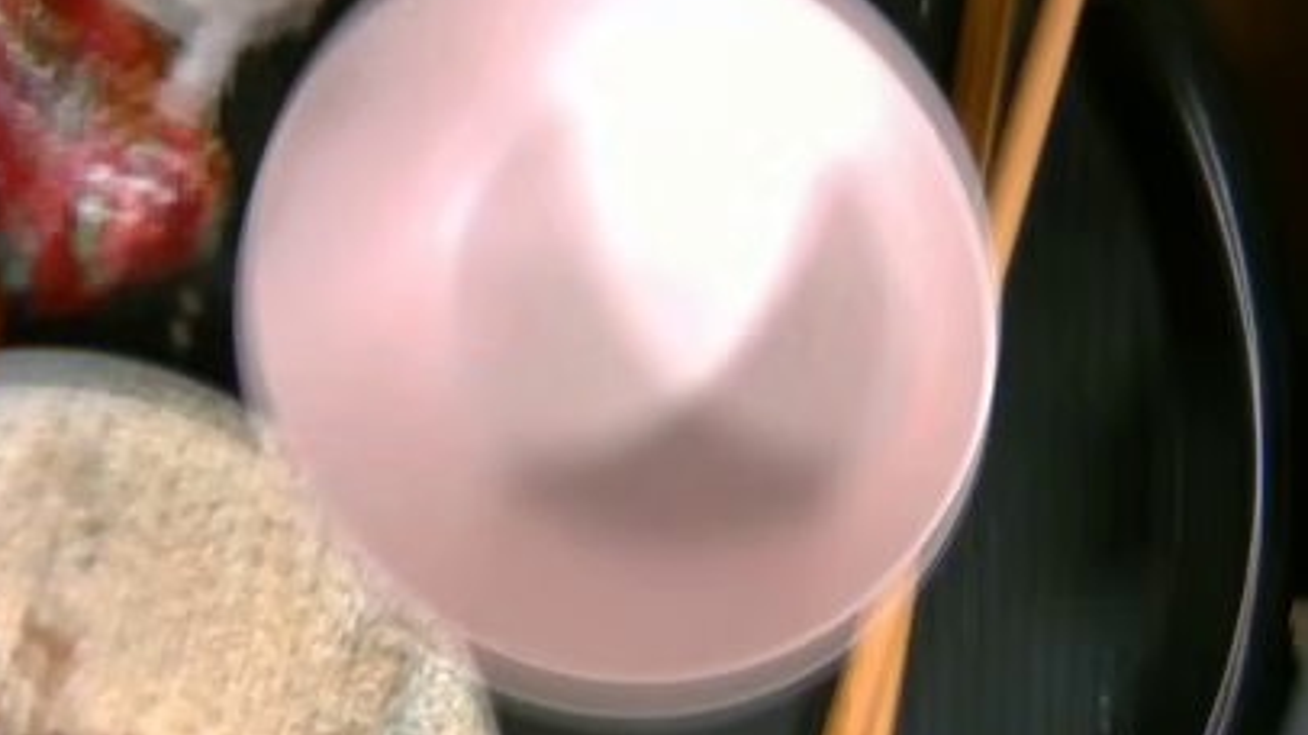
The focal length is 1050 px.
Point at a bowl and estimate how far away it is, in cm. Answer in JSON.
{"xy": [616, 307], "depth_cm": 21.2}
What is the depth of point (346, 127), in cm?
17.2
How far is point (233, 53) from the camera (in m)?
0.208
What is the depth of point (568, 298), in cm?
21.1
